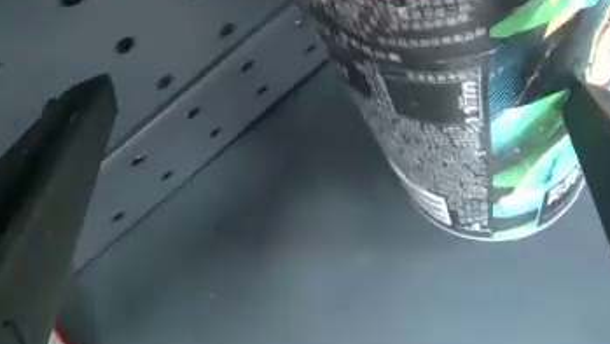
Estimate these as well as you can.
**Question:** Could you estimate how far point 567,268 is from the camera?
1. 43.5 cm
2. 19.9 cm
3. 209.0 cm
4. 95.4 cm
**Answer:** 2

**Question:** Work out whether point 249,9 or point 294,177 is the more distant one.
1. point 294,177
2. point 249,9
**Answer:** 1

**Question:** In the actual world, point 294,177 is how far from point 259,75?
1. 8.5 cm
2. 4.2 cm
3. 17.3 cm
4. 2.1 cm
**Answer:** 2

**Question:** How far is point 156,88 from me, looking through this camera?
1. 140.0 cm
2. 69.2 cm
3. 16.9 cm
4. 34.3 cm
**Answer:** 3

